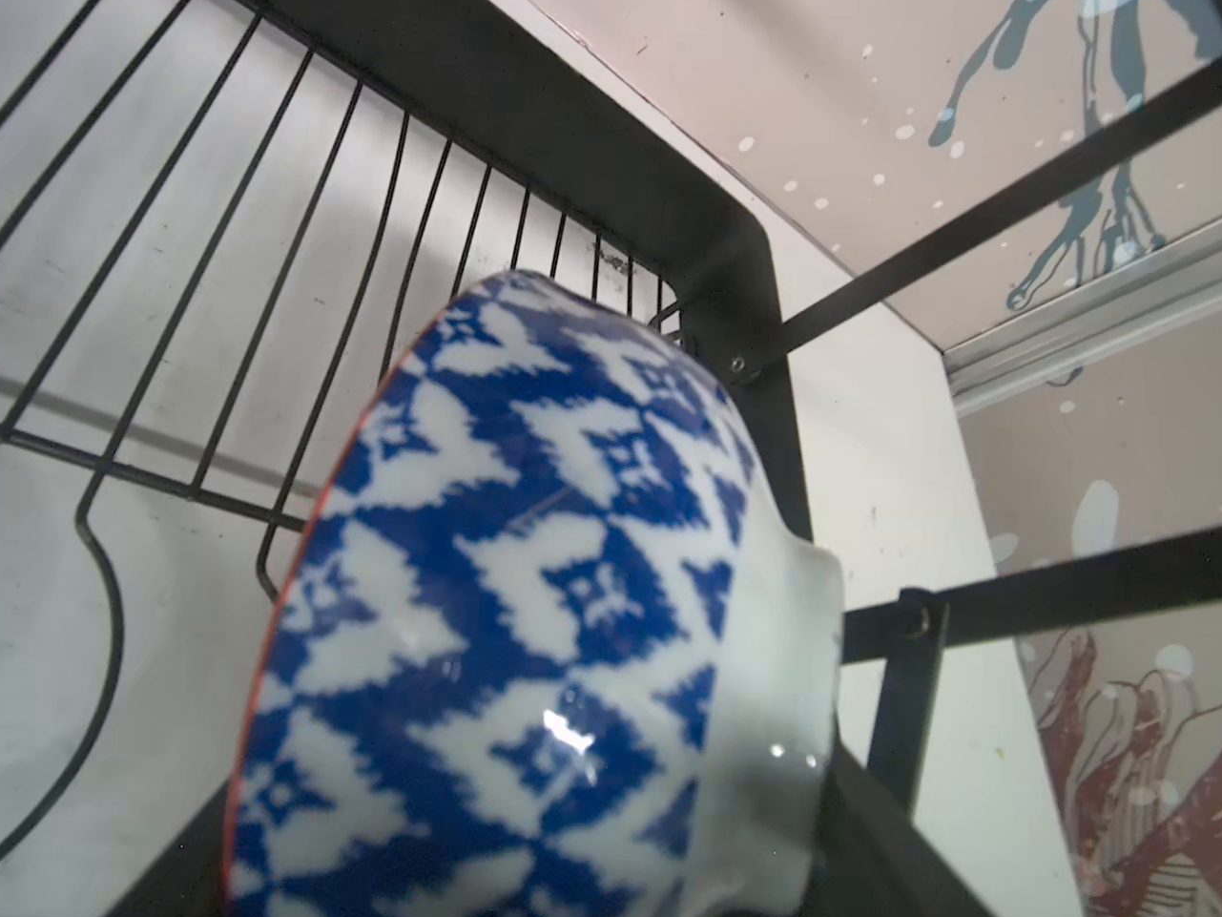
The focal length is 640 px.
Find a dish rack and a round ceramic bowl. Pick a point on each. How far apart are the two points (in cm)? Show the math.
Dish rack: pixel (258, 99), depth: about 20.7 cm
Round ceramic bowl: pixel (538, 739), depth: about 6.0 cm
Offset across the image: about 14.7 cm
Depth offset = 20.7 - 6.0 = 14.7 cm
Distance = sqrt(offset across the image^2 + depth offset^2) = sqrt(14.7^2 + 14.7^2) = 20.8 cm
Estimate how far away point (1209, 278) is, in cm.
45.2
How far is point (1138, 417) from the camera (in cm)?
46.5
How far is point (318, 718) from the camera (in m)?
0.060
